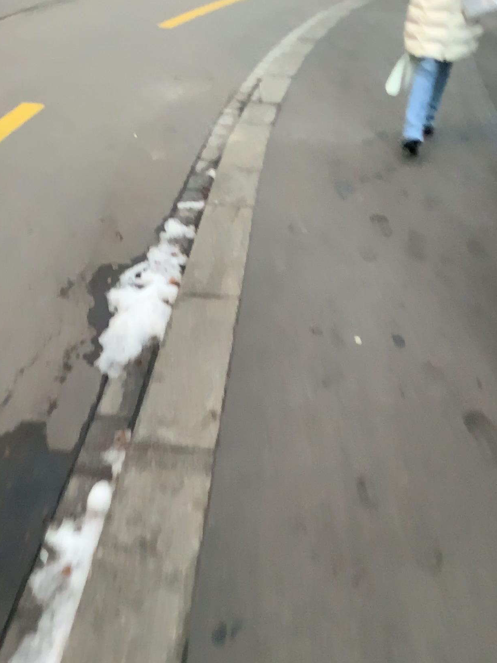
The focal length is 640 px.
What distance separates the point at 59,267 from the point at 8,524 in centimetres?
131

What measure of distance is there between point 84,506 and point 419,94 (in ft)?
10.1

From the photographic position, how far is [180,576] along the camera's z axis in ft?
4.75

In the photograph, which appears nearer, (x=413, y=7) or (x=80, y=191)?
(x=80, y=191)

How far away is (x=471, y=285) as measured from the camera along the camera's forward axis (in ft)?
8.43

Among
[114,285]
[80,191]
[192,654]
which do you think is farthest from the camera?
[80,191]

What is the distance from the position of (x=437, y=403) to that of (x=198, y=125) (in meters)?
3.01

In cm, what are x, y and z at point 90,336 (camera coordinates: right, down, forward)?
(-57, 2, 230)

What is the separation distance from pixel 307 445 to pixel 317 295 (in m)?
0.81

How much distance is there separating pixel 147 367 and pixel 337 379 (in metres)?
0.65

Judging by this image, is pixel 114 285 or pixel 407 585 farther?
pixel 114 285

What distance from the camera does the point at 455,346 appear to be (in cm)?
222

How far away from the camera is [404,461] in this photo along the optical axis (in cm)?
176

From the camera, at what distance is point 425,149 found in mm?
3955

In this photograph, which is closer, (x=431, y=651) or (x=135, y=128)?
(x=431, y=651)

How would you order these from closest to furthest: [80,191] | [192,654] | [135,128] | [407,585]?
[192,654], [407,585], [80,191], [135,128]

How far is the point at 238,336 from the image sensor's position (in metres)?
2.21

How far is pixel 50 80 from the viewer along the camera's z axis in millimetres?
4958

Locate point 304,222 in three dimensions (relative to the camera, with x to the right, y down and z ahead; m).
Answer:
(0.26, -0.51, 2.98)

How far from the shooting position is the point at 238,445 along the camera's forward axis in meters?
1.78

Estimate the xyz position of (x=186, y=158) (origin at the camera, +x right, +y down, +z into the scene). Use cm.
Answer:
(-37, -104, 382)

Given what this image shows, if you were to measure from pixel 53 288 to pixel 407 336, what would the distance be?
1387mm

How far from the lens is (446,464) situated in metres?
1.76
